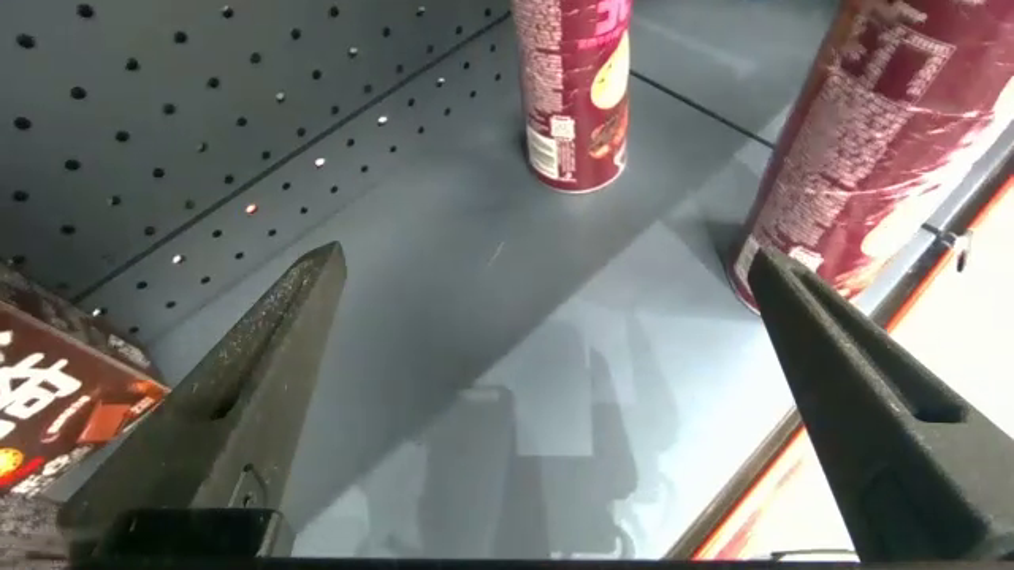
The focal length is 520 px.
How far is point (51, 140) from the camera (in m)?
0.222
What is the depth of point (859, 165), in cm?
18.7
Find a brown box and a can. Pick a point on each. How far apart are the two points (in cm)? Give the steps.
Brown box: pixel (80, 387), depth ≈ 24.8 cm
Can: pixel (572, 30), depth ≈ 24.6 cm
Offset across the image ≈ 29.1 cm
Depth offset = 24.8 − 24.6 = 0.2 cm
Distance = √(offset across the image² + depth offset²) = √(29.1² + 0.2²) = 29.1 cm
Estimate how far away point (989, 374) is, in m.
0.251
